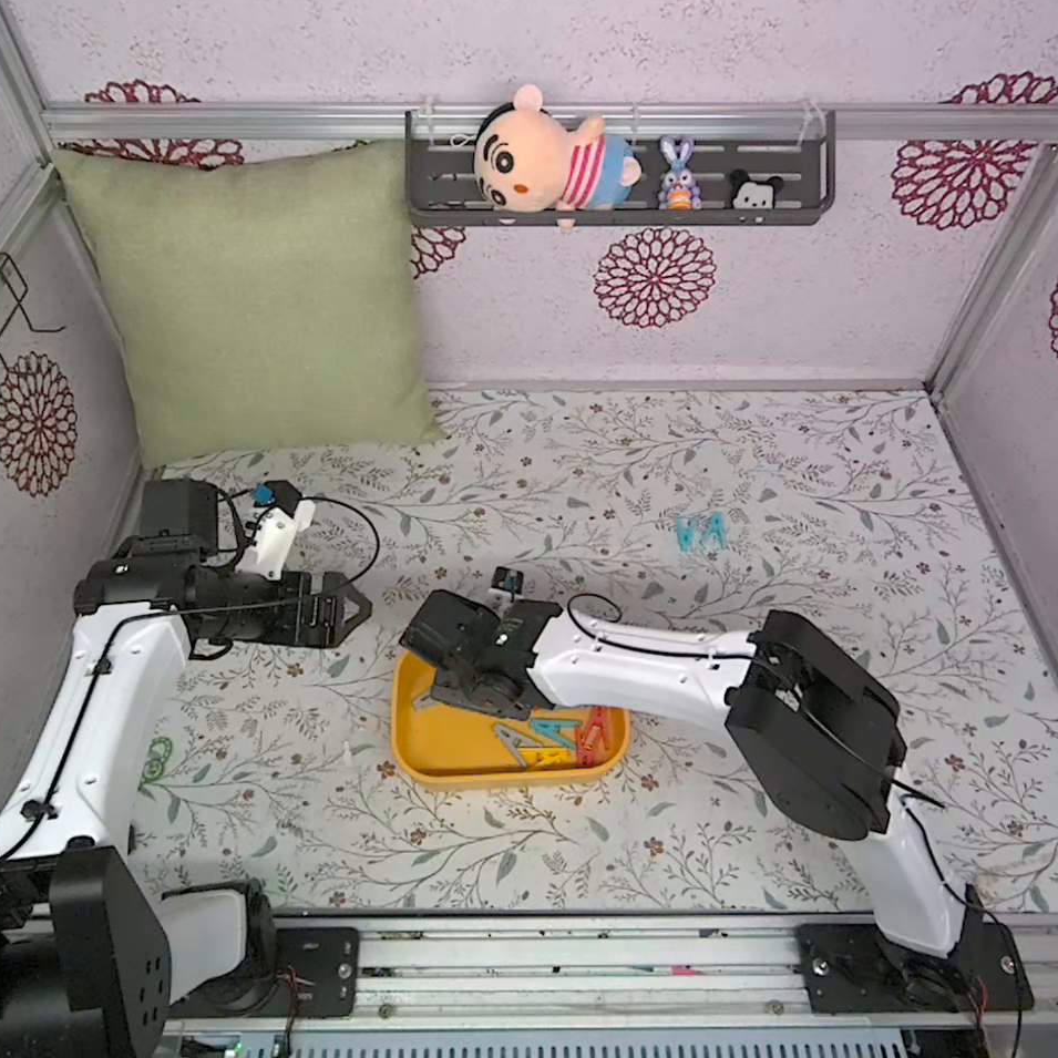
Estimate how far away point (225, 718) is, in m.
0.919
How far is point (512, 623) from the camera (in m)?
0.679
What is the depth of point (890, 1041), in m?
0.724
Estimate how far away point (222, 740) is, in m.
0.903
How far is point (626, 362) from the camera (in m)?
1.266
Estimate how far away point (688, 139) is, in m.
0.939
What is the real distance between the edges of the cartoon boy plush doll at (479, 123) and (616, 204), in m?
0.170
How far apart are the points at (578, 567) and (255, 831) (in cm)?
46.9
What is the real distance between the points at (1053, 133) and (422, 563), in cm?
91.2
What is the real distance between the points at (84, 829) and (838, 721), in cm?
44.9
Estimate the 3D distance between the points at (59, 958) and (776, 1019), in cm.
61.5
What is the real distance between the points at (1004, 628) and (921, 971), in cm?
47.1
